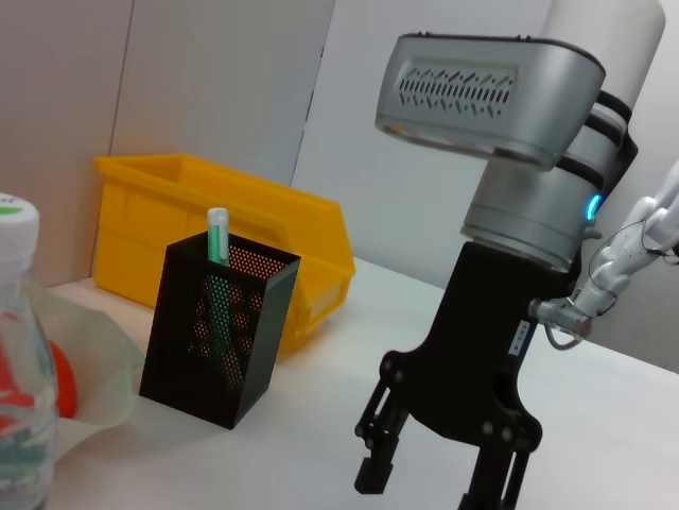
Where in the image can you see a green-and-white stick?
(218, 239)

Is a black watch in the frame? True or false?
False.

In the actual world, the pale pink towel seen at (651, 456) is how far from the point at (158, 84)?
There isn't a pale pink towel in this view.

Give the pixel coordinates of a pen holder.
(218, 330)

